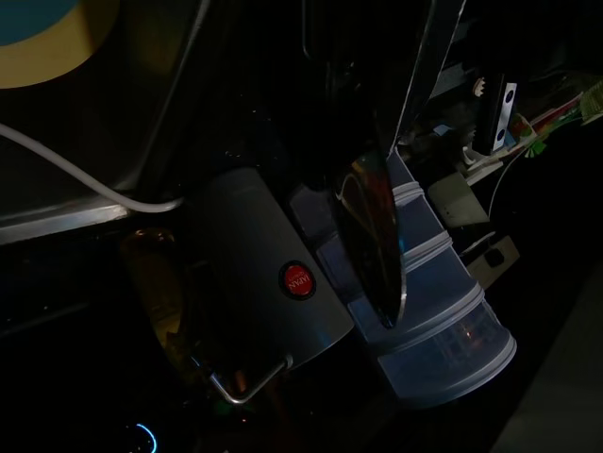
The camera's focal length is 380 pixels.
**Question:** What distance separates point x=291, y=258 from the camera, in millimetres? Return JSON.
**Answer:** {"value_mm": 446}

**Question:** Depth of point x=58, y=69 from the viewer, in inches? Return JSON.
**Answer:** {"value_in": 14.4}

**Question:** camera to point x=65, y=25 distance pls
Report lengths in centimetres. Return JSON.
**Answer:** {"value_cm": 34.4}

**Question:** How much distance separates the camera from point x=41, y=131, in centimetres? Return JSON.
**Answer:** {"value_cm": 40.1}

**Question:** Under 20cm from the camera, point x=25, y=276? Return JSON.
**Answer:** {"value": false}

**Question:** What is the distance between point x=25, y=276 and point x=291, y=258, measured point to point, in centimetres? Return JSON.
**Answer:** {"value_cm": 31.4}

